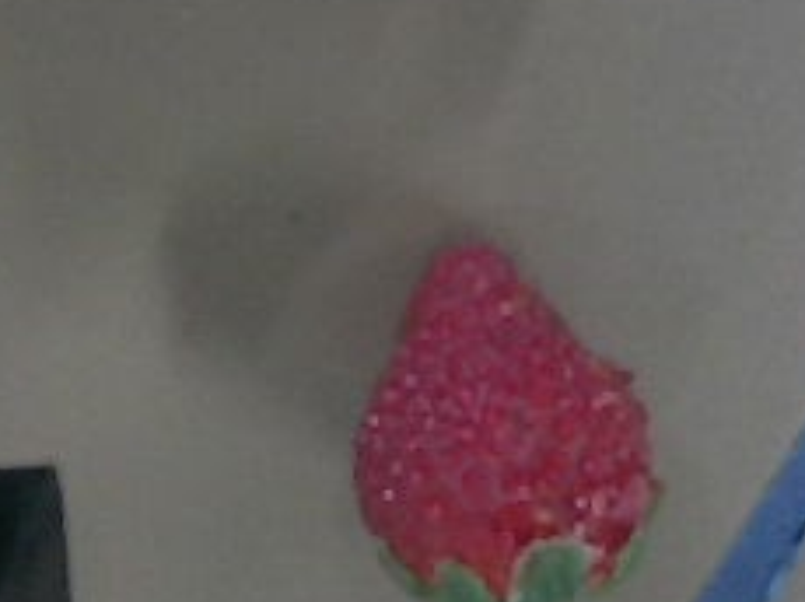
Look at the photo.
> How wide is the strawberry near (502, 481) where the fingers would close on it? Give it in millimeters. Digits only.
30
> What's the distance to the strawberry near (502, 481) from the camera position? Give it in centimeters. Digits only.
16.0
